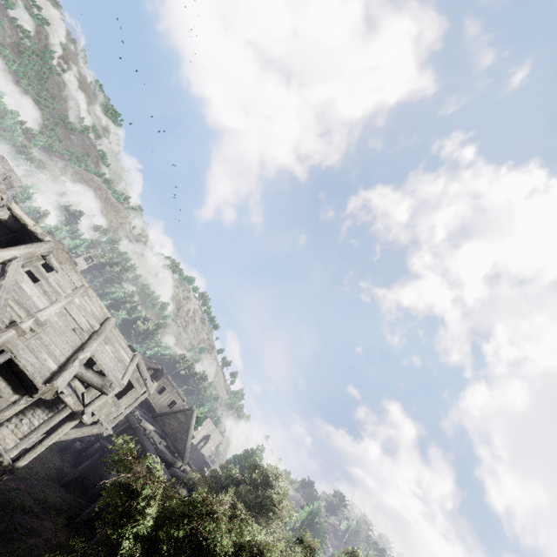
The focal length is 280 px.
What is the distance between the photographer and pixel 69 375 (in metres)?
9.89

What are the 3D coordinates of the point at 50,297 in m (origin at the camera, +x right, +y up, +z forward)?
(-9.46, -0.78, 11.58)

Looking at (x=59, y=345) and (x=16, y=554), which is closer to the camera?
(x=59, y=345)

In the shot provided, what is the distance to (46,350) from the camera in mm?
9953

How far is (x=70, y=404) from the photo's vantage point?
39.0 feet

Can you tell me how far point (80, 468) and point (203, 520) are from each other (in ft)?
60.9

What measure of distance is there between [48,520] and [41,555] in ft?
9.08

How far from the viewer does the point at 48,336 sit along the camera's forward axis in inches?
408

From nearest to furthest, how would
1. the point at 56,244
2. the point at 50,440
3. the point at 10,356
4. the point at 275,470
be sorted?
the point at 10,356, the point at 50,440, the point at 56,244, the point at 275,470

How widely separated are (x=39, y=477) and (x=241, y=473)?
13.1 metres

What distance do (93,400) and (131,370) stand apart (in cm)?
209

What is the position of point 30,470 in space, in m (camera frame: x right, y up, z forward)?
(-15.49, -11.96, 17.36)

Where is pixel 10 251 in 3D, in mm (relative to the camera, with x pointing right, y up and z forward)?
(-10217, 1047, 10633)

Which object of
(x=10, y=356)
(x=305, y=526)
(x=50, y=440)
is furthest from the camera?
(x=305, y=526)

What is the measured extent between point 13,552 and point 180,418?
1279 centimetres

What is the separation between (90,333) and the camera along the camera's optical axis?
12.9 meters

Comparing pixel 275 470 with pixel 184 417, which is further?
pixel 184 417

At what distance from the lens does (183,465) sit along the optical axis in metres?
19.5

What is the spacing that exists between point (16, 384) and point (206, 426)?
1941 inches

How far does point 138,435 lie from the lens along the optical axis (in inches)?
812

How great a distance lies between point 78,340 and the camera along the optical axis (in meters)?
11.8

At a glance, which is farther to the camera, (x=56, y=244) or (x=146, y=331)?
(x=146, y=331)

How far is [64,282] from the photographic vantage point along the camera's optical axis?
1282cm
